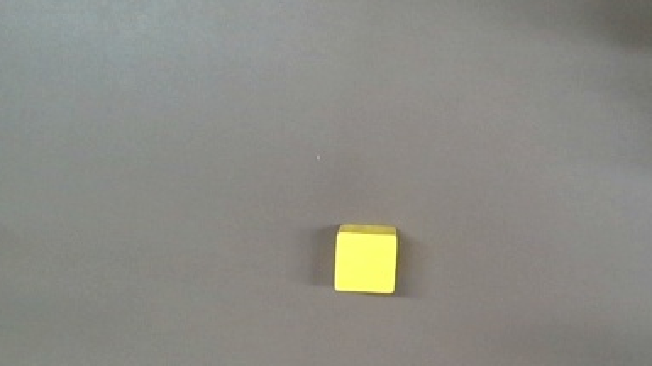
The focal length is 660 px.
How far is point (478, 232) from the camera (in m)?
0.58
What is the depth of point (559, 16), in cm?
55.1
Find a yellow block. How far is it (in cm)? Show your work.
Pixel: (366, 248)
Opposite edges: (364, 291), (367, 225)
Span in pixels = sqrt((367 - 364)^2 + (291 - 225)^2) = 66 px
Real span: about 5.5 cm
Depth = focal length * real span / span in pixels = 660 * 5.5 / 66 = 55.0 cm
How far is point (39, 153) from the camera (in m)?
0.56
